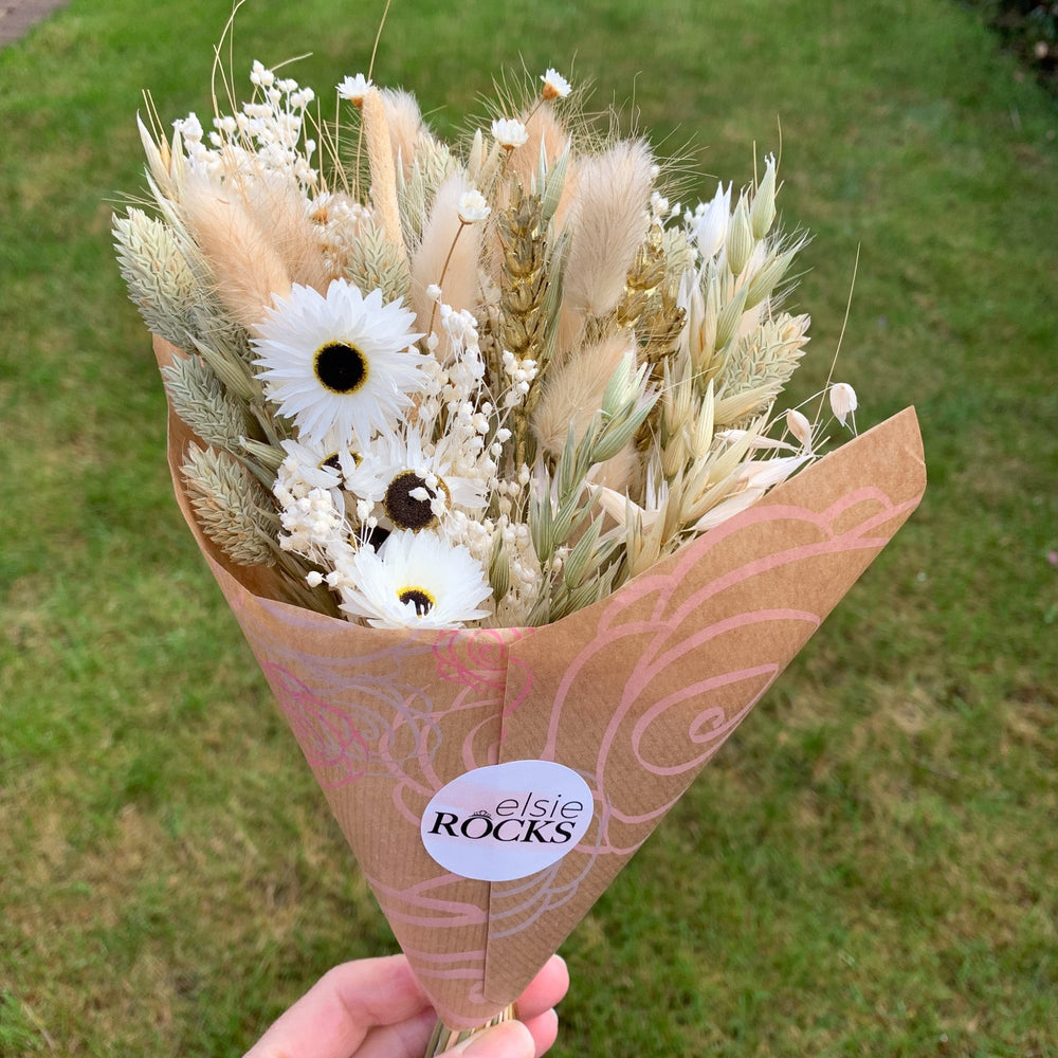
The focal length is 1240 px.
what depth is the surface at (400, 565) at
[A] 672 mm
[B] 357 mm
[C] 1266 mm
[D] 2382 mm
B

How far into the scene is the white daisy flower at (338, 362), counting from the camera?
[A] 344 mm
[B] 102 mm
[C] 187 mm
[D] 55 mm
A

How far off is the kraft paper cone wrapper from whoever took this picture?
[A] 1208 mm
[B] 374 mm
[C] 672 mm
[D] 2169 mm
B

In this picture, how far from the camera is the dried bunny tail grass at (607, 224)?
[A] 663 mm
[B] 363 mm
B

How far from the camera would you say the small white flower cluster at (257, 132) is?
[A] 185 mm
[B] 395 mm
[C] 86 mm
B

What's the distance to the white oval sticker at (507, 820) from the camera position?
[A] 636 mm
[B] 411 mm
B

For this image, determine the depth of the surface at (511, 774).
[A] 728 mm
[B] 397 mm
B

For this image, is the surface at (569, 780) less than 200 mm away from the camera?
[A] No
[B] Yes
A

